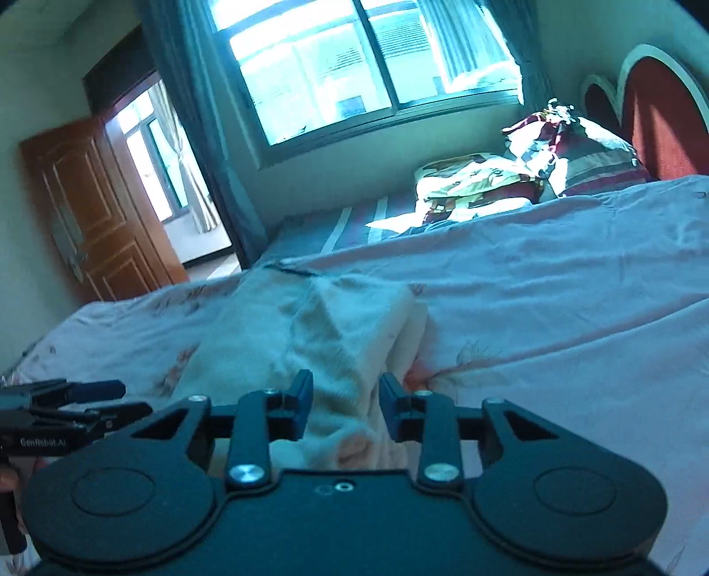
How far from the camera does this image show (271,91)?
1782mm

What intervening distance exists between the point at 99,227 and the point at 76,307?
609mm

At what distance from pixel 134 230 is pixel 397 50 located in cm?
227.1

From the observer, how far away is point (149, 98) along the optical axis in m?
3.027

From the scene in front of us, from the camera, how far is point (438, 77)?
1580 mm

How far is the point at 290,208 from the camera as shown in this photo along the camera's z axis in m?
2.007

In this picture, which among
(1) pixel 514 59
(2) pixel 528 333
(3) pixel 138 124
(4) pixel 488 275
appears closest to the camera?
(2) pixel 528 333

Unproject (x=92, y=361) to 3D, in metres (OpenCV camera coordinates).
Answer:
(-0.494, 0.119, 0.498)

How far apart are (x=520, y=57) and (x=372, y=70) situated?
0.878 m

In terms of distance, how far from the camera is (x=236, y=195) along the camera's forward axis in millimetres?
1895

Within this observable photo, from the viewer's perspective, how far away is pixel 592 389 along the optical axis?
0.176 m

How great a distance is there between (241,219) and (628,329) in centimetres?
203.5

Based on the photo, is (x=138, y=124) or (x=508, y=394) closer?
(x=508, y=394)

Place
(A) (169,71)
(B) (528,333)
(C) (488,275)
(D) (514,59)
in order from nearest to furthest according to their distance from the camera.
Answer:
(B) (528,333) < (C) (488,275) < (D) (514,59) < (A) (169,71)

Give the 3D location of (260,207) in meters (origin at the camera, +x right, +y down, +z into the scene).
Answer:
(-0.545, -0.605, 2.026)

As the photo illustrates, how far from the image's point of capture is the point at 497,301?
0.976 ft

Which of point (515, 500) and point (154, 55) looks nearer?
point (515, 500)

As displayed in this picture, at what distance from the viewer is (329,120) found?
1.870m

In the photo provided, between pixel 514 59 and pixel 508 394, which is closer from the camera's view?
pixel 508 394

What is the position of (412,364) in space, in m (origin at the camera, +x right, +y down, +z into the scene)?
(0.056, 0.052, 0.266)

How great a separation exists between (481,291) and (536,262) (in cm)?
8.1

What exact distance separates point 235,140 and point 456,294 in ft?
6.426

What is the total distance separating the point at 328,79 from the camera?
5.657 ft
